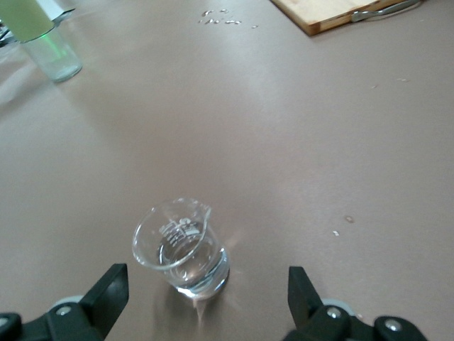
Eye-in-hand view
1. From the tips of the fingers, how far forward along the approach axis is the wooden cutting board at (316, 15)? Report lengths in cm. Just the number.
26.6
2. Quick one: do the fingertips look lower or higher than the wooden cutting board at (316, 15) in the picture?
lower
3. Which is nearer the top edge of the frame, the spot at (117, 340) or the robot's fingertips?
the robot's fingertips
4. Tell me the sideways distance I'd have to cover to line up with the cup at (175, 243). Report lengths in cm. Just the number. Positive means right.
-2.7
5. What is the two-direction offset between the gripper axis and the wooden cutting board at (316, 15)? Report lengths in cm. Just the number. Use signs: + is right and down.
(14.2, -25.9)
